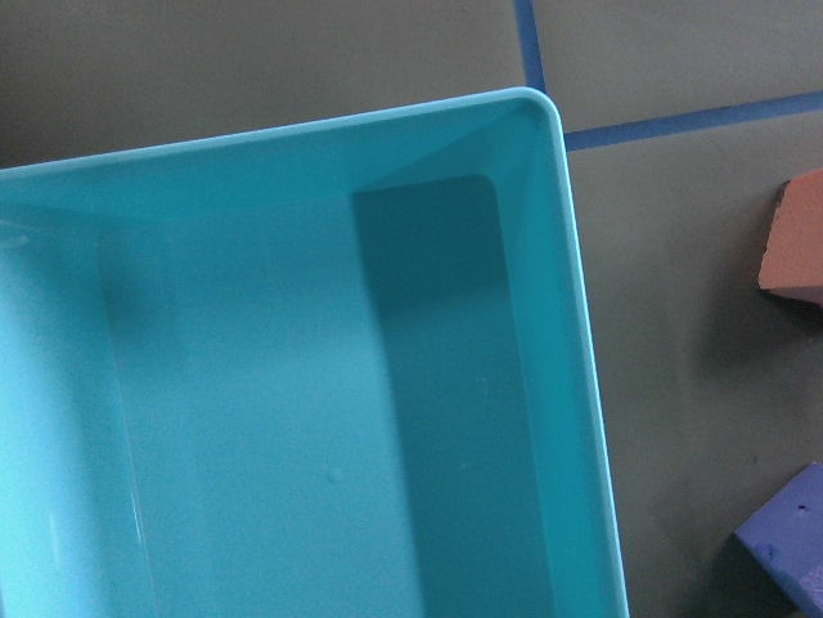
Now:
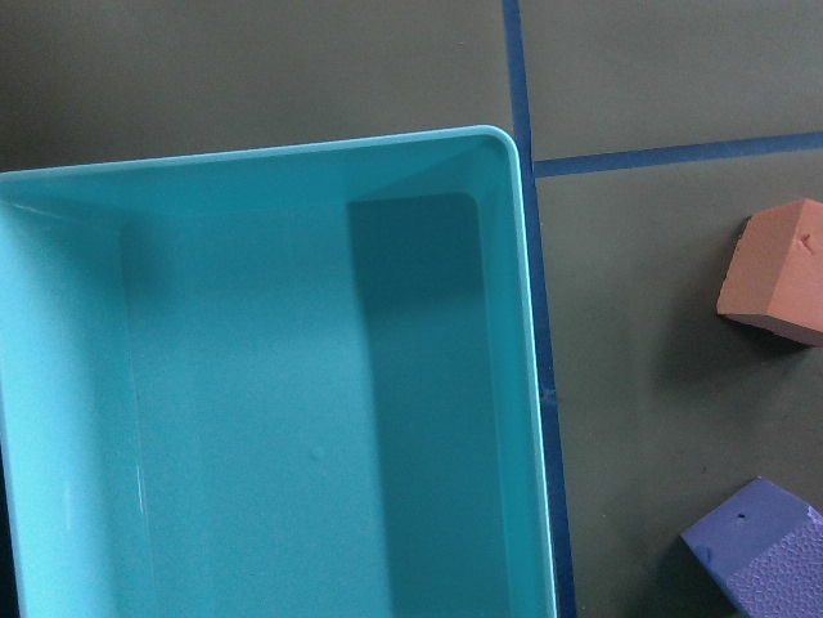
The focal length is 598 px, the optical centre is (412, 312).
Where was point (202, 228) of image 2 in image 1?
[188, 233]
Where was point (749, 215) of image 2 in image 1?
[786, 180]
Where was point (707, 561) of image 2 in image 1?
[770, 560]
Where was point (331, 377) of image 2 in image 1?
[344, 389]
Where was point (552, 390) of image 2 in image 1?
hidden
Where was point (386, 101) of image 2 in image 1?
[384, 79]
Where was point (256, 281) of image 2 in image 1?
[253, 288]
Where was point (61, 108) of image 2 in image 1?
[18, 109]
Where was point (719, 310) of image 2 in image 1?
[762, 285]
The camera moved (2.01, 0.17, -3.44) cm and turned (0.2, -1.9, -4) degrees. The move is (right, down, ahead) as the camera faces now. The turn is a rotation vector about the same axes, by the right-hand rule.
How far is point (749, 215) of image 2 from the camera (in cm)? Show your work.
In image 1: (786, 180)
Lens distortion: small
Without the rotation = (786, 180) rotated by (-0.2, 1.9, 4) degrees = (822, 207)
Disparity in x = 822 - 749 = 73 px
Pixels from centre = 822 - 412 = 410 px
Depth = (focal length * move right - pixels from centre * move ahead) / disparity = (598 * 2.01 - 410 * (-3.44)) / 73 = (1201.98 - (-1410.4)) / 73 = 2612.38 / 73 = 35.8 cm
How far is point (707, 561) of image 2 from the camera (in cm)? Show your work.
In image 1: (770, 560)
Lens distortion: small
Without the rotation = (770, 560) rotated by (-0.2, 1.9, 4) degrees = (779, 593)
Disparity in x = 779 - 707 = 72 px
Pixels from centre = 779 - 412 = 367 px
Depth = (focal length * move right - pixels from centre * move ahead) / disparity = (598 * 2.01 - 367 * (-3.44)) / 72 = (1201.98 - (-1262.48)) / 72 = 2464.46 / 72 = 34.2 cm
